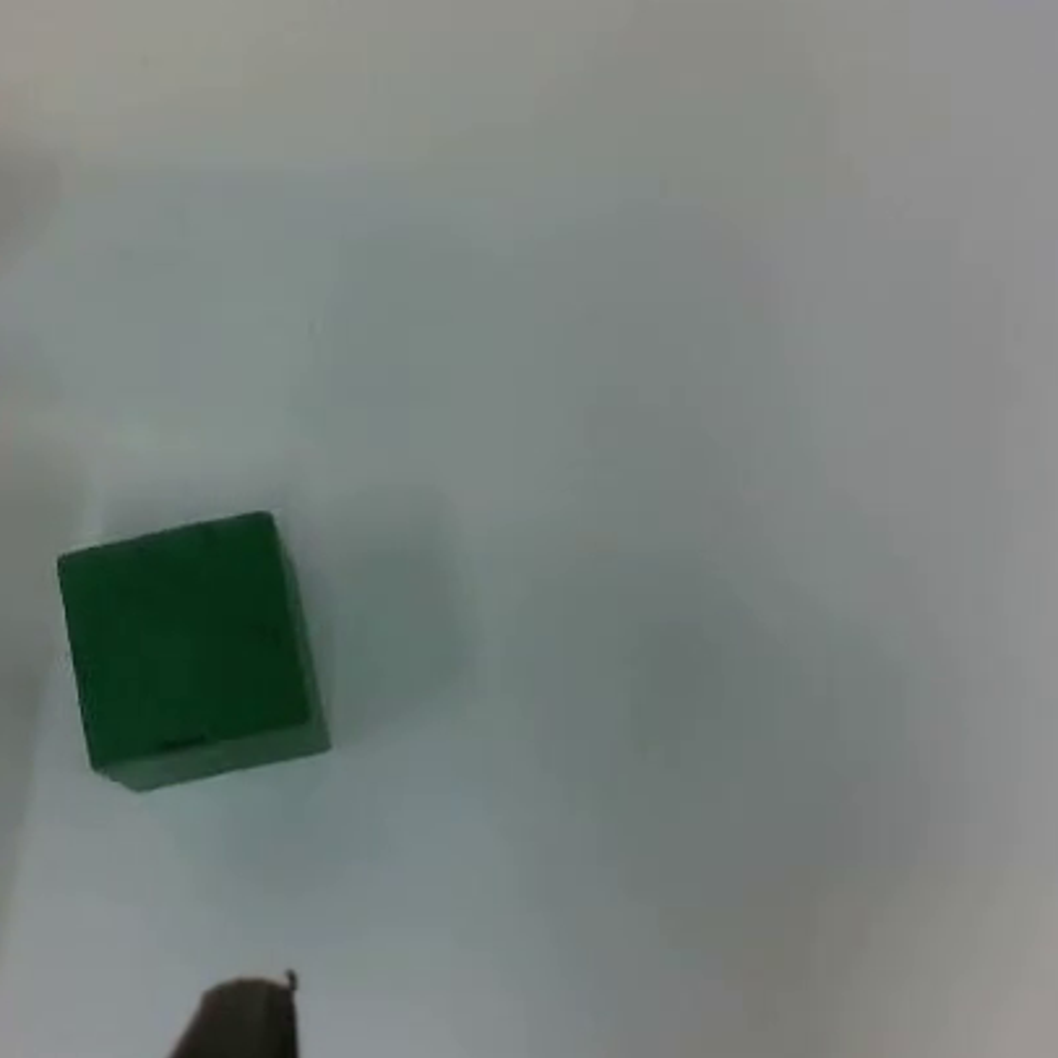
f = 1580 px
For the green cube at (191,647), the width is 5.1 centimetres.
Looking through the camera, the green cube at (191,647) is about 34.3 centimetres away.
